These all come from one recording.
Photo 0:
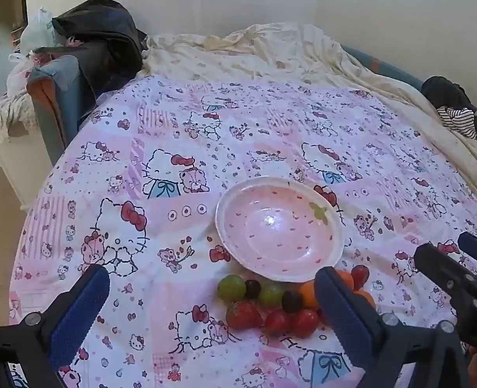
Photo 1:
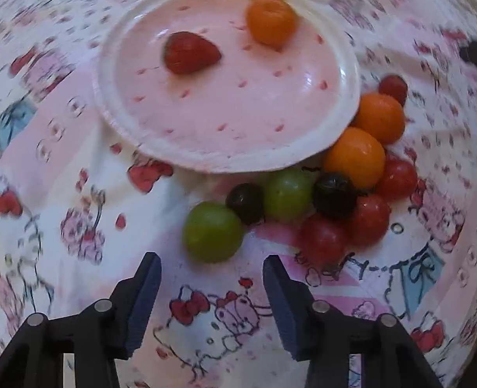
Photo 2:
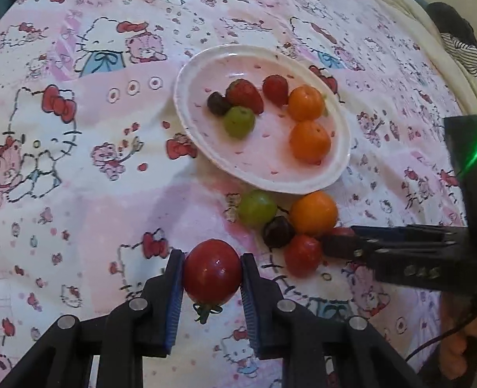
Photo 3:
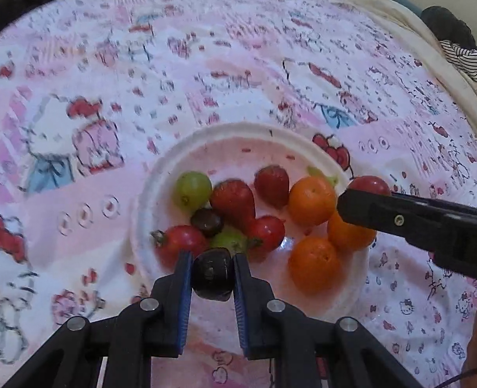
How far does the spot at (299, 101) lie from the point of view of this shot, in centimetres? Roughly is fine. 26 cm
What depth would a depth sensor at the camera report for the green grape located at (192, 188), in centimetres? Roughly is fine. 18 cm
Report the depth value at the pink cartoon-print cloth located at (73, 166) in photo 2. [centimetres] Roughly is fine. 17 cm
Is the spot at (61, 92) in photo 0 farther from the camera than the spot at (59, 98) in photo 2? yep
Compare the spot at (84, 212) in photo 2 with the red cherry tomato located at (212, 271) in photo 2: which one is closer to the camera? the red cherry tomato located at (212, 271) in photo 2
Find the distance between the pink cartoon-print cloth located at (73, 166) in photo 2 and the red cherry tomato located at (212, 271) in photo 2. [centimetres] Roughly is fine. 15 cm
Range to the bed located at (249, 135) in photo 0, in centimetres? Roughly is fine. 56 cm
